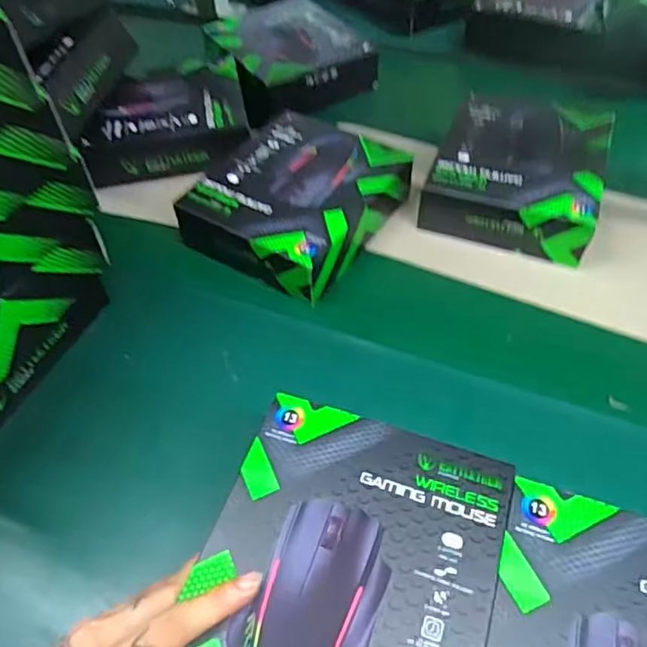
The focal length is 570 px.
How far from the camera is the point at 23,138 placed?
1.112 ft

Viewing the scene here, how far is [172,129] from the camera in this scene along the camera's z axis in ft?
1.983

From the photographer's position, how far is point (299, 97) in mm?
678

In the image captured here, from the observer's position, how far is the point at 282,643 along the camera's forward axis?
0.946 ft

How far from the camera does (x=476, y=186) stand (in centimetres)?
52.8

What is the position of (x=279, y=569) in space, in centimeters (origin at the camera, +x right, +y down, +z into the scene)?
(-2.4, 13.5, 31.2)

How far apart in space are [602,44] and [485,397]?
53.1 cm

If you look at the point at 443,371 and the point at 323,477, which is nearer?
the point at 323,477

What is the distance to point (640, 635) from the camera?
0.287 metres

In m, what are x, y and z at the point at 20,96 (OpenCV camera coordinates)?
(-0.170, -0.127, 0.320)

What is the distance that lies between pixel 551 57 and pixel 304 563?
0.717 meters

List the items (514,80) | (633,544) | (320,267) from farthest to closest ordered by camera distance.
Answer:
(514,80), (320,267), (633,544)

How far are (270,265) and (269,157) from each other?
0.131 meters

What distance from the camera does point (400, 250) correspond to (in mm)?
549

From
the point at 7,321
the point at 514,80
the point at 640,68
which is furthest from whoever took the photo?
the point at 514,80

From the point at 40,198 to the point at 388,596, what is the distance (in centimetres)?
32.8

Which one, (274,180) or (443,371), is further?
(274,180)

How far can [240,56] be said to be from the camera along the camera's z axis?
696 millimetres

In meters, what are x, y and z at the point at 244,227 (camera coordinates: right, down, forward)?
(-0.070, -0.085, 0.506)

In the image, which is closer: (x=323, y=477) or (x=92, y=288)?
(x=323, y=477)

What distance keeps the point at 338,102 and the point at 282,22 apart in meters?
0.128

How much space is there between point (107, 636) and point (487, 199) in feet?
1.449

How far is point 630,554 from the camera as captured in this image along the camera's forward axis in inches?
12.23
